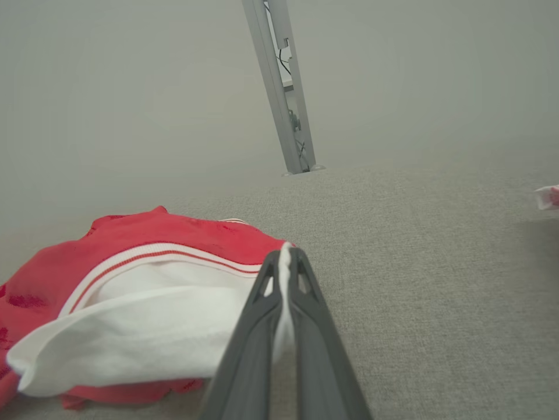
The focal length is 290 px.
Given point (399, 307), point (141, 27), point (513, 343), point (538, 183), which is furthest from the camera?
point (141, 27)

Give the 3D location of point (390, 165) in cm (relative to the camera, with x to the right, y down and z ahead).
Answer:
(13.5, -5.4, 35.4)

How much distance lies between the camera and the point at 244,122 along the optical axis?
2.153 feet

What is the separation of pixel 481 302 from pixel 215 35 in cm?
61.4

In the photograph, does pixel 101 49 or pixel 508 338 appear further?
pixel 101 49

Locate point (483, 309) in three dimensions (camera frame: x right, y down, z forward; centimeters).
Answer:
(11.6, 5.6, 15.7)

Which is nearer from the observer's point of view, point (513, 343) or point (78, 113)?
point (513, 343)

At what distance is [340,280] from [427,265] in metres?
0.059

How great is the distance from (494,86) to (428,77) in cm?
13.2

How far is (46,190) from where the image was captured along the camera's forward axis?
0.790m

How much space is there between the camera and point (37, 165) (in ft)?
2.462

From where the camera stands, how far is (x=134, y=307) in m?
0.096

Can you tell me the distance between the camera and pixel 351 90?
0.604 meters

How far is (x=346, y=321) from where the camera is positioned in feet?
0.561

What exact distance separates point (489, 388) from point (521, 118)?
2.200 ft

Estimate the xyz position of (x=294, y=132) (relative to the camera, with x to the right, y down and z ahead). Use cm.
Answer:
(3.3, -17.6, 66.9)

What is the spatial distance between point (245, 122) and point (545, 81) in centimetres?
60.1

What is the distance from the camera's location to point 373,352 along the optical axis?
15.1 cm

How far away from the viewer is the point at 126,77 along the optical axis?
2.051ft

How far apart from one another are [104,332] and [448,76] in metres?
0.680

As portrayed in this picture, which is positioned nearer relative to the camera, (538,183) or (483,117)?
(538,183)

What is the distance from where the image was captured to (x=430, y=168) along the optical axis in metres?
0.316

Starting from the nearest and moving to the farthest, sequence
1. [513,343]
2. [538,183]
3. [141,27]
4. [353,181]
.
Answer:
[513,343] < [538,183] < [353,181] < [141,27]
